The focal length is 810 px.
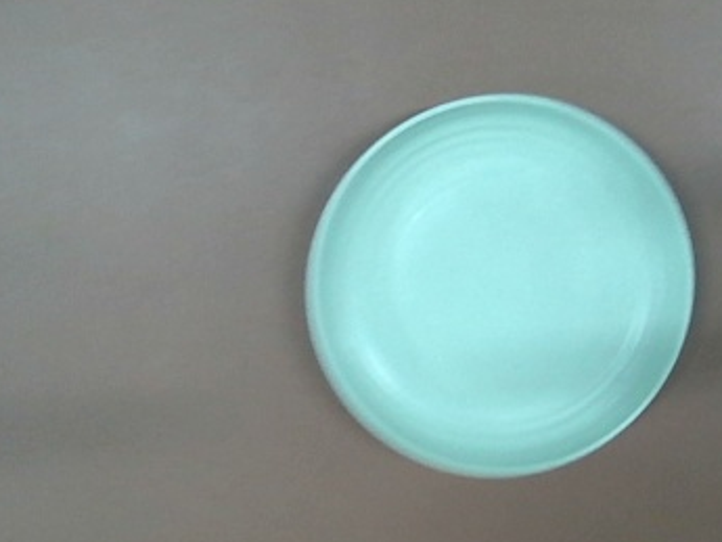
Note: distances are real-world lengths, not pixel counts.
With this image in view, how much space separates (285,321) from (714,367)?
243 millimetres

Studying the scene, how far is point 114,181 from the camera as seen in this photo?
0.456 m

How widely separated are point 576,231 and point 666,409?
117 millimetres

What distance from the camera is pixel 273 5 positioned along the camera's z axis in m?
0.435

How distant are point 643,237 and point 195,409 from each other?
267mm

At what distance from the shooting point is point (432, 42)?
0.430 metres

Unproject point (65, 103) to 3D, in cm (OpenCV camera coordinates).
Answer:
(-15.2, -8.6, 45.2)

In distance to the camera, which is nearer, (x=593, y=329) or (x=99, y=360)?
(x=593, y=329)

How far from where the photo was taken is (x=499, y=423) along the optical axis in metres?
0.447

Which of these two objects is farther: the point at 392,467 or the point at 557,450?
the point at 392,467

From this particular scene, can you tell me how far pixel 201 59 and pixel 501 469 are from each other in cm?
26.8

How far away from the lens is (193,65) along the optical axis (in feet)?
1.454

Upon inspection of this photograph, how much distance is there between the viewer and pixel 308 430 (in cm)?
46.6

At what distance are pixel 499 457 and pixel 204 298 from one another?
0.185m

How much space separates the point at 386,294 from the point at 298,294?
49mm

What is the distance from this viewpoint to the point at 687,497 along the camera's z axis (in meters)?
0.450

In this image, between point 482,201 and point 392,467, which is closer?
point 482,201

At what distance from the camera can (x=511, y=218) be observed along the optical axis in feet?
1.425

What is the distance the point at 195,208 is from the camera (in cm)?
45.4

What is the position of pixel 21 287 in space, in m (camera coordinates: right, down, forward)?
(-0.184, 0.010, 0.469)

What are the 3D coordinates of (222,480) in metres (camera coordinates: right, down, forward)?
(-0.080, 0.122, 0.475)
